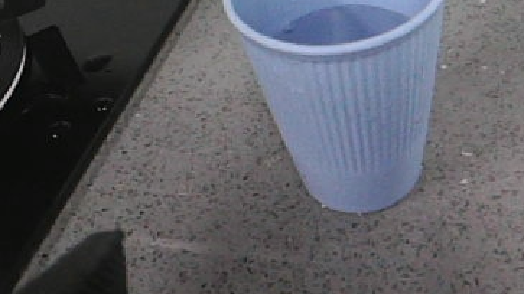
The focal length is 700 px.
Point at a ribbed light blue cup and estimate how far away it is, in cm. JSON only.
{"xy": [334, 3], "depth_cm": 30.2}
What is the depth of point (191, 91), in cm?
38.3
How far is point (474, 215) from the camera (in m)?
0.305
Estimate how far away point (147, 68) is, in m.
0.399
